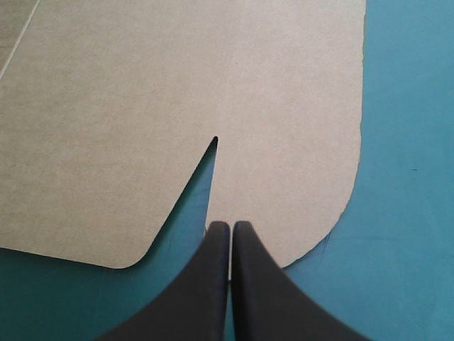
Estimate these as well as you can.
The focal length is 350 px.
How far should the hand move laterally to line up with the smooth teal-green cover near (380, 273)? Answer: 9.0 cm right
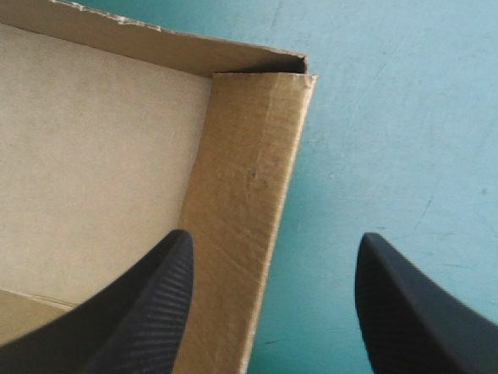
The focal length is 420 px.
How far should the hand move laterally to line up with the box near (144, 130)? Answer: 8.7 cm left
